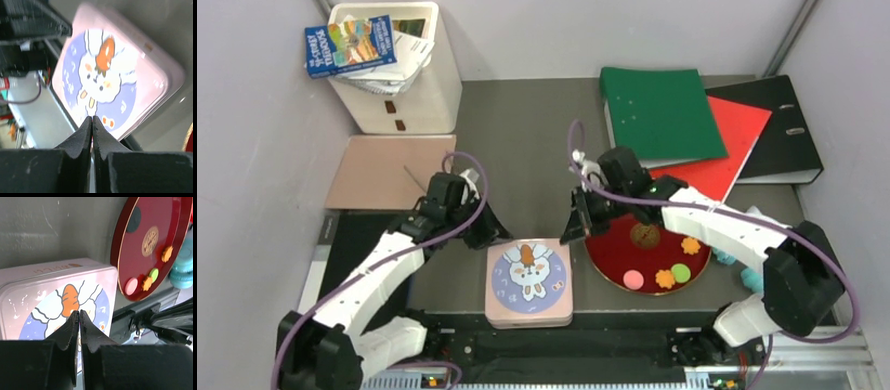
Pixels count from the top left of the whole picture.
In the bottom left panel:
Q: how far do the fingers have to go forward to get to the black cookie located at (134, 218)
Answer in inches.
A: 8.1 inches.
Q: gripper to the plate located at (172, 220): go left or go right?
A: Right.
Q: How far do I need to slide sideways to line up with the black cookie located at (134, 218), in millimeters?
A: Right 99 millimeters.
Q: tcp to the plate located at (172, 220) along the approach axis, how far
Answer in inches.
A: 13.1 inches.
